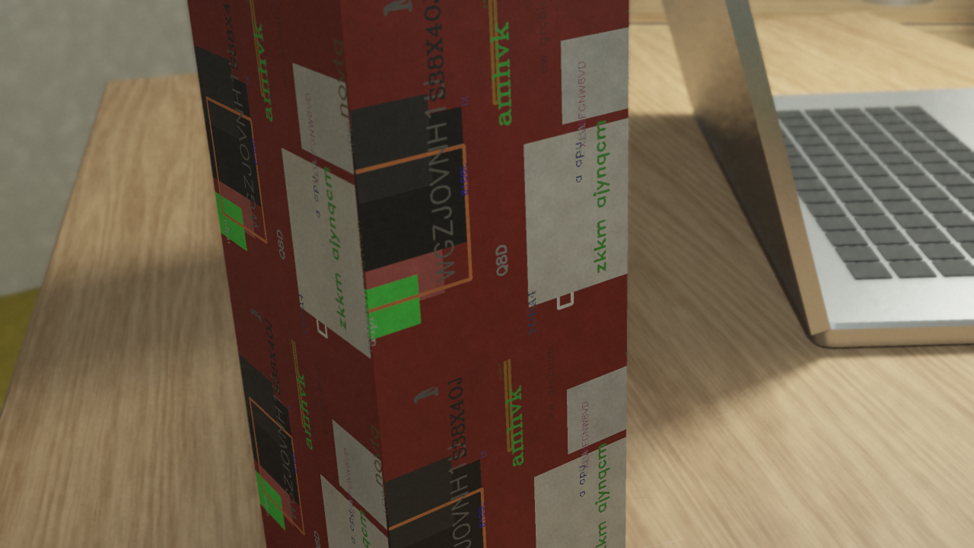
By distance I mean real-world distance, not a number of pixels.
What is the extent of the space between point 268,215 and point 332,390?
41mm

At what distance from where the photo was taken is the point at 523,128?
0.233 metres

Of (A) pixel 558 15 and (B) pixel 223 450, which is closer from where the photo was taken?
(A) pixel 558 15

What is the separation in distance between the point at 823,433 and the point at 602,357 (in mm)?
178

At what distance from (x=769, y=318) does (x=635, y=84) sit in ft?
1.317

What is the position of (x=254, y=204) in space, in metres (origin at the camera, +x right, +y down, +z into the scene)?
(-0.052, -0.016, 0.261)

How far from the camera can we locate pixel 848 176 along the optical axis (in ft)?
2.045

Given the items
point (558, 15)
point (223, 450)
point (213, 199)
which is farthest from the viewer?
point (213, 199)

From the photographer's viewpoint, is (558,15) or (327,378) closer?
(558,15)

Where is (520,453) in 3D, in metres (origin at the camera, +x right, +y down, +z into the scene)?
(0.008, 0.041, 0.262)

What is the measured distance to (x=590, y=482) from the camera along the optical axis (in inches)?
10.97

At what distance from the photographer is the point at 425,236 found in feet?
0.746

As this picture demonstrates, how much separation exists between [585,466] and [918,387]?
0.216 m

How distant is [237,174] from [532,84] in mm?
76

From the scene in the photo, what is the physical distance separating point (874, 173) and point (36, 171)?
245.5 cm

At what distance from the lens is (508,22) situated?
0.223 metres

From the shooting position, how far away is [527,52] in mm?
228

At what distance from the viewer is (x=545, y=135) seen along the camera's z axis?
23.7cm

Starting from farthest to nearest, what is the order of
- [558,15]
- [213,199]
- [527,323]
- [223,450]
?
[213,199] → [223,450] → [527,323] → [558,15]

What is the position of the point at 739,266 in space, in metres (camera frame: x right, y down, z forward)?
(0.120, -0.004, 0.552)

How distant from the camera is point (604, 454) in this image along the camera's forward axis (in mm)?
278

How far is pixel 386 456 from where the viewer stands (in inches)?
9.42
